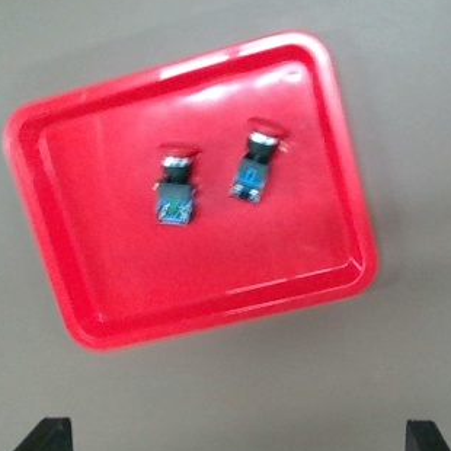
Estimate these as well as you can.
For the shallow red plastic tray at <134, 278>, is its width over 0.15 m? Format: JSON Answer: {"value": true}
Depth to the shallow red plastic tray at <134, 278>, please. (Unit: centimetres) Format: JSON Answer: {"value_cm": 60.5}
